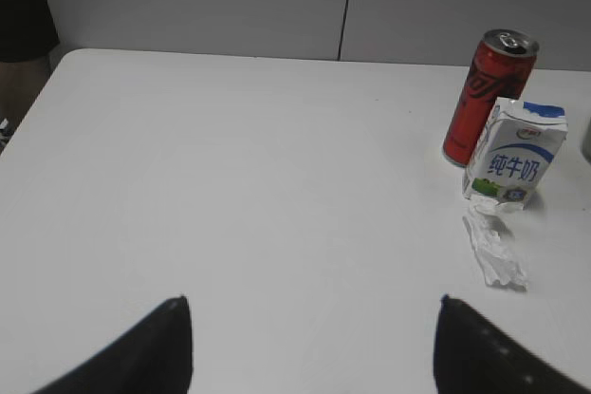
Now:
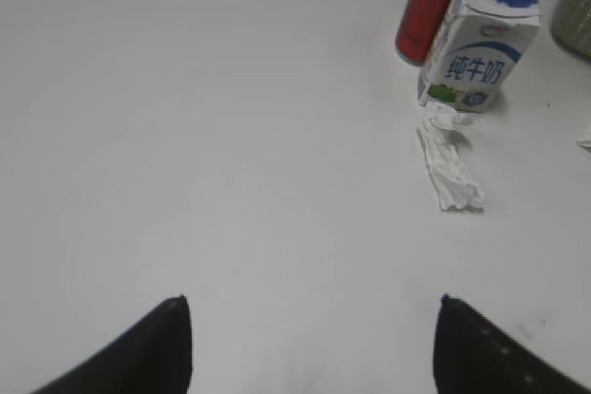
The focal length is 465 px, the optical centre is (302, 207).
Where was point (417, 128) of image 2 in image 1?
[463, 216]
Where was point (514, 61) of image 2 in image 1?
[548, 161]
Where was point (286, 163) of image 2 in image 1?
[345, 233]
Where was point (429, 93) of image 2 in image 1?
[473, 187]
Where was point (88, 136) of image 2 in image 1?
[182, 199]
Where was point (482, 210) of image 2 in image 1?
[525, 290]
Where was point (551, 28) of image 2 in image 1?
[582, 147]
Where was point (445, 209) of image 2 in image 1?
[490, 284]
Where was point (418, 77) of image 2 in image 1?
[463, 175]
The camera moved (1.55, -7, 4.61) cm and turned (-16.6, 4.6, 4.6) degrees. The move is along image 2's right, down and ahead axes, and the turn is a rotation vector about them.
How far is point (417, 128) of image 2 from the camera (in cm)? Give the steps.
In image 1: (463, 216)
Lens distortion: small
With the camera's turn undone = (463, 216) rotated by (16.6, -4.6, -4.6) degrees = (422, 68)
Parallax in y = 68 − 128 = -60 px
Pixels from centre = 68 − 207 = -139 px
Depth = (focal length × move down − pixels from centre × move ahead) / parallax = (465 × (-7) − (-139) × 4.61) / (-60) = (-3255 − (-640.79)) / (-60) = -2614.21 / (-60) = 43.6 cm
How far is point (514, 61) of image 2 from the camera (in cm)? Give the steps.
In image 1: (548, 161)
Lens distortion: small
With the camera's turn undone = (548, 161) rotated by (16.6, -4.6, -4.6) degrees = (509, 2)
Parallax in y = 2 − 61 = -59 px
Pixels from centre = 2 − 207 = -205 px
Depth = (focal length × move down − pixels from centre × move ahead) / parallax = (465 × (-7) − (-205) × 4.61) / (-59) = (-3255 − (-945.05)) / (-59) = -2309.95 / (-59) = 39.2 cm
